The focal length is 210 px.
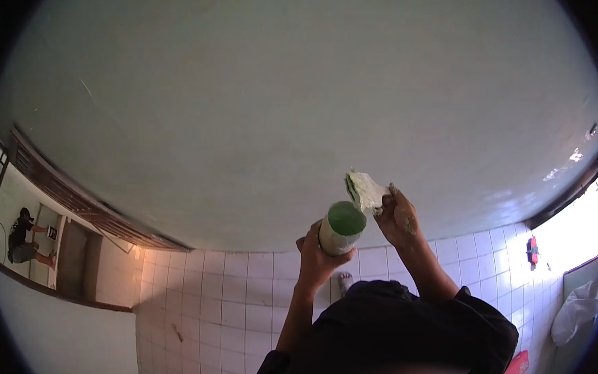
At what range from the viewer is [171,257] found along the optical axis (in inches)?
67.61

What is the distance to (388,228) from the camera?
1.264 ft

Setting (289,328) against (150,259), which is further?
(150,259)

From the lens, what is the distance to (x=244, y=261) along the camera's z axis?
1.573 meters

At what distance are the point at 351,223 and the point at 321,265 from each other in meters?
0.128

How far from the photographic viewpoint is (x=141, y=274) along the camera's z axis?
5.316 feet

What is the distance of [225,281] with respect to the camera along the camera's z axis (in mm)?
1504

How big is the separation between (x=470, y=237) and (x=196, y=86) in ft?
6.486

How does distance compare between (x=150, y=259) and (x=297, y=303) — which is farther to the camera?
(x=150, y=259)

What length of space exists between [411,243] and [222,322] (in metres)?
1.619

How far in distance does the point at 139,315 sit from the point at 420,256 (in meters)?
2.462

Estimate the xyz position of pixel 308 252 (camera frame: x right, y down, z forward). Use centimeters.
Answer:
(2.0, 14.1, 44.0)

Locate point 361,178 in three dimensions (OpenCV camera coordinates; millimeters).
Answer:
(106, -14, 347)

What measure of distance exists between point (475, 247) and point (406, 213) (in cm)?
158.5

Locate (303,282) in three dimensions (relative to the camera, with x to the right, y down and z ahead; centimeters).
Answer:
(1.1, 20.1, 41.4)

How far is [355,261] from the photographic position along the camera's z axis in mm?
1405

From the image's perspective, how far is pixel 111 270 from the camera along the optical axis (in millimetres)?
1661

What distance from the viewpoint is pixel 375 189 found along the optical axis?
36.8 centimetres

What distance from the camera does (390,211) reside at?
0.404m

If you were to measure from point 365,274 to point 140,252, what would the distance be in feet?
7.617
